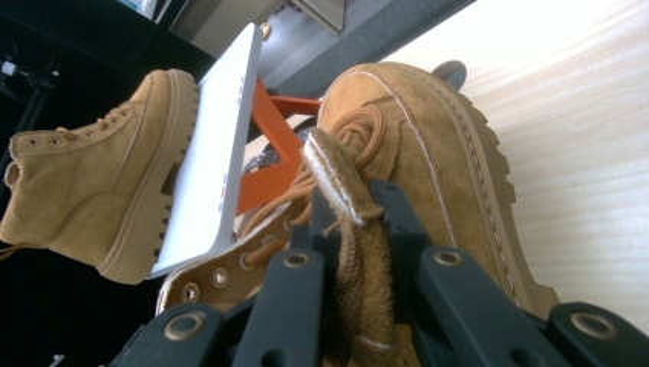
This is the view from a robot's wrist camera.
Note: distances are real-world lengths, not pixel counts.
**Question:** How far are the spot at pixel column 230, row 58 and the spot at pixel column 320, row 213 from each other?
**Answer:** 0.348 metres

**Question:** Looking at this photo, is the spot at pixel column 320, row 213 or the spot at pixel column 230, row 58 farther from where the picture was taken?
**Answer:** I think the spot at pixel column 230, row 58.

**Question:** From where this photo was taken, how far away is the spot at pixel column 447, row 23?
**Answer:** It's 0.386 metres away.

